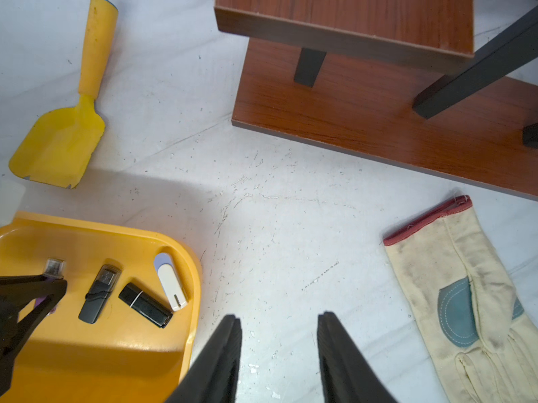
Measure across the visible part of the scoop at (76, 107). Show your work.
Real size ≈ 18.1 cm
Edge pixels: (39, 182), (114, 33)
Size in the image = √((114 - 39)² + (182 - 33)²) = 167 px
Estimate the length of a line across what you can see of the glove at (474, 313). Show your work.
Real size ≈ 12.8 cm
Edge pixels: (424, 341), (515, 291)
Size in the image = √((515 - 424)² + (341 - 291)²) = 104 px
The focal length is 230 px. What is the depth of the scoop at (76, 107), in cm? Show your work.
Distance = focal length × real size / size in the image = 230 × 18.1 / 167 = 24.9 cm
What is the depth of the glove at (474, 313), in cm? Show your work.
Distance = focal length × real size / size in the image = 230 × 12.8 / 104 = 28.3 cm
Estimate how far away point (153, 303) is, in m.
0.240
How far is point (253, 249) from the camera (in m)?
0.269
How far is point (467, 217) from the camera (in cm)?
28.3
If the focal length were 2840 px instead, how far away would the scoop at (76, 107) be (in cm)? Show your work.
Distance = focal length × real size / size in the image = 2840 × 18.1 / 167 = 307.8 cm
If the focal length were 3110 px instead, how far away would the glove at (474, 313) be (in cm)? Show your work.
Distance = focal length × real size / size in the image = 3110 × 12.8 / 104 = 382.8 cm
